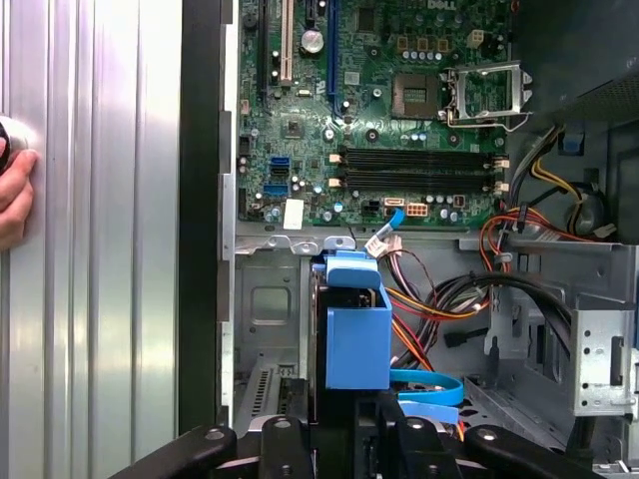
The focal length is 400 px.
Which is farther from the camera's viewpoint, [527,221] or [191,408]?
[527,221]

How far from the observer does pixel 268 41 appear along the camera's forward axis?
13.64 inches

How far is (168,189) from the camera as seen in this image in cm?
36.8

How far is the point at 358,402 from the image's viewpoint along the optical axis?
0.13 m

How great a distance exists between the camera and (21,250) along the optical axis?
0.36 m

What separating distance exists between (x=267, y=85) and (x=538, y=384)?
33.7cm

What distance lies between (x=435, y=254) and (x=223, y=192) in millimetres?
239

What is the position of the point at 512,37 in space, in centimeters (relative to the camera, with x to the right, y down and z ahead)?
(17.8, -19.1, 36.0)

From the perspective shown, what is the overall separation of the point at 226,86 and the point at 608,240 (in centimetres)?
36.5

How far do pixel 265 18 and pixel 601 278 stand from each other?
329 millimetres

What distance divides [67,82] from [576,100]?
430 mm

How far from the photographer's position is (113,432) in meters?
0.37

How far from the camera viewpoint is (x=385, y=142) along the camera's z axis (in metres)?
0.36

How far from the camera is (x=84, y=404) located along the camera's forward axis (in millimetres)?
367

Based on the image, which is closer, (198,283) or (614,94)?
(198,283)

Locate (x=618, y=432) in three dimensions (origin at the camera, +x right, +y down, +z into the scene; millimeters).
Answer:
(177, 111, 232)

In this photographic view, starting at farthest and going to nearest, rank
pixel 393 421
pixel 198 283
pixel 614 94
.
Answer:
1. pixel 614 94
2. pixel 198 283
3. pixel 393 421

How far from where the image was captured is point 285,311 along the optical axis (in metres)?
0.37

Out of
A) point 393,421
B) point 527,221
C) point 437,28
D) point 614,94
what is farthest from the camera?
point 437,28

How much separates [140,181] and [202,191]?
206mm

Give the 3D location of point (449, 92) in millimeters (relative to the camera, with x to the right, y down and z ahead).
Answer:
(119, -139, 359)

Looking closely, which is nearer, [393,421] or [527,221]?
[393,421]

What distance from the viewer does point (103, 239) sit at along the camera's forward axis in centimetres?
36.6
